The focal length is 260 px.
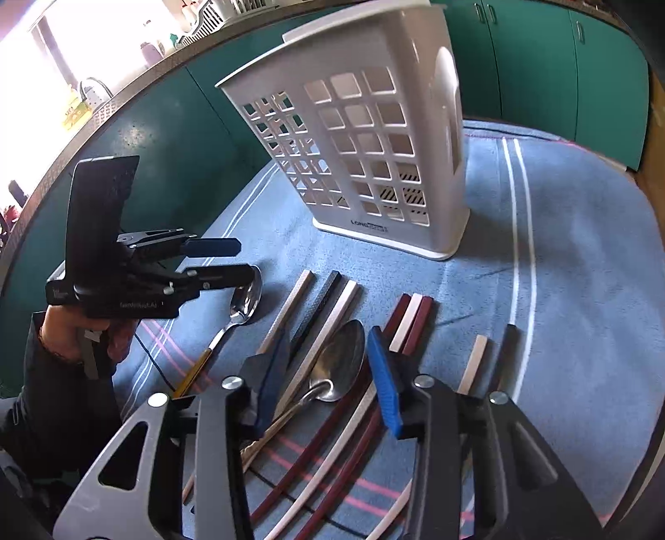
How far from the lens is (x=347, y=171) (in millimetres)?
152

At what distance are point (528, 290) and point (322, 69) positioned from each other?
17.3 cm

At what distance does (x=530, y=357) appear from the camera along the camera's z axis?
10.8cm

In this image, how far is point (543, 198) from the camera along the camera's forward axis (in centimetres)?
14.9

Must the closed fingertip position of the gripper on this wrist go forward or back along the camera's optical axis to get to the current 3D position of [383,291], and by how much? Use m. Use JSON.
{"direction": "forward", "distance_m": 0.047}

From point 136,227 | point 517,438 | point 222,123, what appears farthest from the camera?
point 222,123

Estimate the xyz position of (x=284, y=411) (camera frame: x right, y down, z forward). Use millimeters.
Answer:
(-29, 94, 151)

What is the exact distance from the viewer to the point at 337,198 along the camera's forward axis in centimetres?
18.5

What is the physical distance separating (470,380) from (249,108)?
230 mm

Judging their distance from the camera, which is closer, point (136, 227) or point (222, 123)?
point (136, 227)

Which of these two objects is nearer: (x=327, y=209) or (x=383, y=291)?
(x=383, y=291)

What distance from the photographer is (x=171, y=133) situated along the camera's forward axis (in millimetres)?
459

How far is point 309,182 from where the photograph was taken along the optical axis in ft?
0.612

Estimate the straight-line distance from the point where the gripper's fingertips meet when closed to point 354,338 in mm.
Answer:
21

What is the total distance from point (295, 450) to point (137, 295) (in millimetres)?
140

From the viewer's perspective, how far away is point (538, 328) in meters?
0.113

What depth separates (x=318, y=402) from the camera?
0.486 feet

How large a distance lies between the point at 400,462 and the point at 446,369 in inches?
2.37

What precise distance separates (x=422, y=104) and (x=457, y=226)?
98 millimetres

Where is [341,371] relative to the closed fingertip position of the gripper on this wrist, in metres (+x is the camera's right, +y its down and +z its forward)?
(0.006, 0.022, 0.010)

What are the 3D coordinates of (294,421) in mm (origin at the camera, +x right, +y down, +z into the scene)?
(-23, 100, 146)

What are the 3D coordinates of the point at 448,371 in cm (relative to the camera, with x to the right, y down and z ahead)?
(6.9, 5.9, 12.9)

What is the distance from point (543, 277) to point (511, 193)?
0.081 metres

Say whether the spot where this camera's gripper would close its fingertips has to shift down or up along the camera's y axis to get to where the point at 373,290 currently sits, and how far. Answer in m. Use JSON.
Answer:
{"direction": "up", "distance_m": 0.021}

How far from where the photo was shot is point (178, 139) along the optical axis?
478 mm

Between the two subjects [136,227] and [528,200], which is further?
[136,227]

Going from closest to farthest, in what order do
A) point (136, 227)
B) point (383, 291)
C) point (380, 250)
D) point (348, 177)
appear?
point (348, 177), point (383, 291), point (380, 250), point (136, 227)
